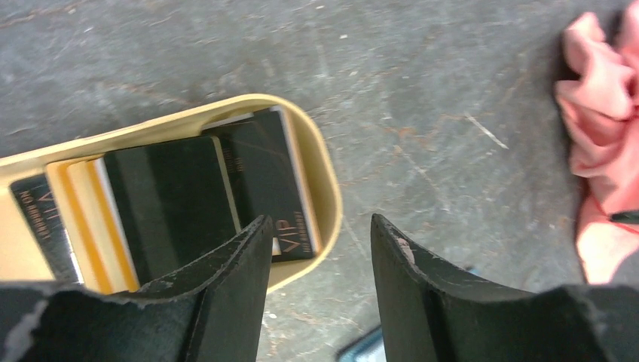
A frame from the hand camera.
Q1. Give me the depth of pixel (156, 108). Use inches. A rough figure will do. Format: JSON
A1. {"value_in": 7}

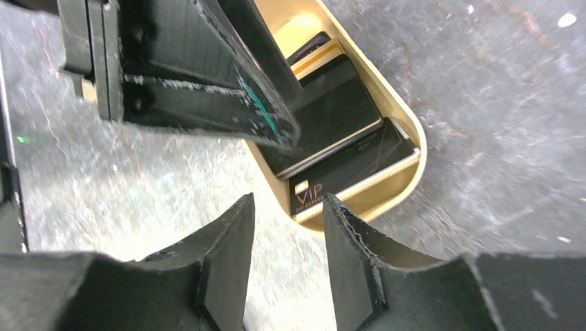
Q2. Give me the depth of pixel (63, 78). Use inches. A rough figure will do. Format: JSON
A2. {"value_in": 15}

